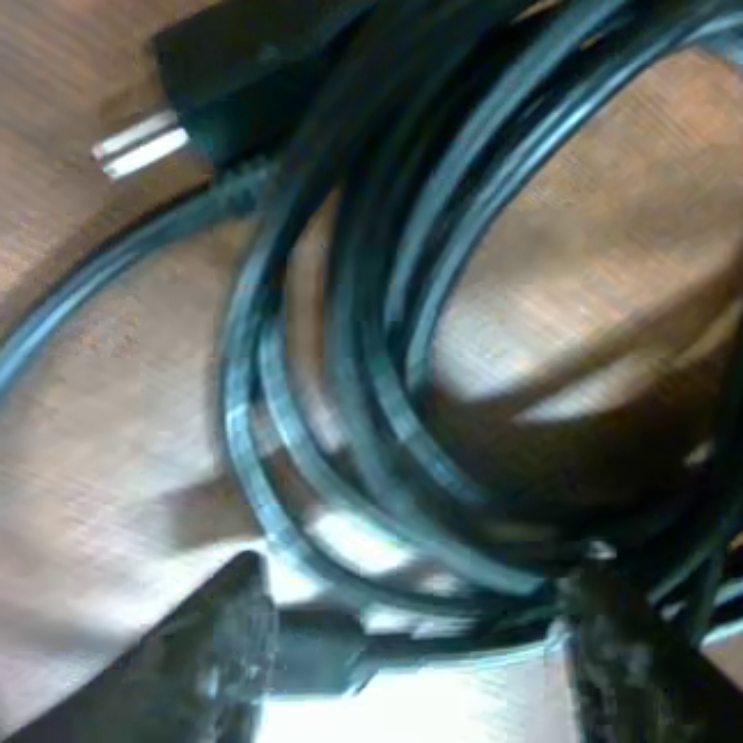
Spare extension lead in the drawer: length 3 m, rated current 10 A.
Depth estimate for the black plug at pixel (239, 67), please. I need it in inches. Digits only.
3.7
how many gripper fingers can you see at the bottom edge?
Two gripper fingers are visible.
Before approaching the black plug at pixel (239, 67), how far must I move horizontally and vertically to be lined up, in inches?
0.9 to the left, 2.4 up
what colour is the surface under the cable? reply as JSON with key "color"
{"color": "brown"}
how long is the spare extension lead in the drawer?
The spare extension lead is 3 m long.
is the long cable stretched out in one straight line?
No, the cable is looped into a coil.
